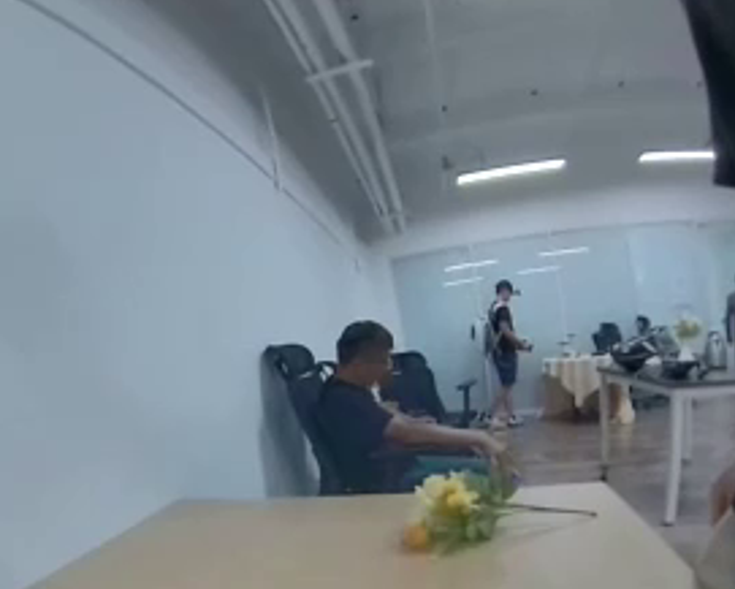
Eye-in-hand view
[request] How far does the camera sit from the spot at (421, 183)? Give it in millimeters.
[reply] About 5314 millimeters from the camera.
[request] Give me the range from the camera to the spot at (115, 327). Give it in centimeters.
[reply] Somewhere near 85.7 centimeters.
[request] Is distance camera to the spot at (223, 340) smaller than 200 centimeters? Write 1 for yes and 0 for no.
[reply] 1
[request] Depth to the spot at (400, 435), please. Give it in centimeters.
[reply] Looks like 136.1 centimeters.
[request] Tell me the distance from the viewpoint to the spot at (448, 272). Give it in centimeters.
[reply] I'd estimate 520.0 centimeters.
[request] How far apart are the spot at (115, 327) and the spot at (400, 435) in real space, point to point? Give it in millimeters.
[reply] It's about 962 millimeters.
